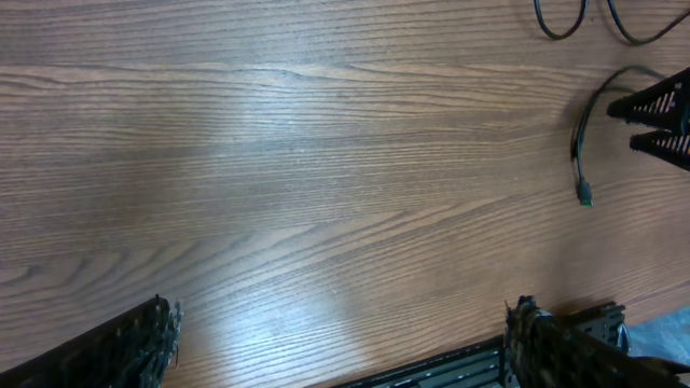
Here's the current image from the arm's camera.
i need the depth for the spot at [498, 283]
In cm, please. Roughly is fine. 48 centimetres
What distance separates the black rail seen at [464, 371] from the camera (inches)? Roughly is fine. 18 inches
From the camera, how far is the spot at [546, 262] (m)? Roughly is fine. 0.50 metres
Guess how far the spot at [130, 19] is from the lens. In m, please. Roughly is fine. 0.29 metres
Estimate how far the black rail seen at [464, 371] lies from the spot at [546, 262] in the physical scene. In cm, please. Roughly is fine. 19 centimetres
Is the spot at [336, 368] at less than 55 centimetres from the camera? Yes
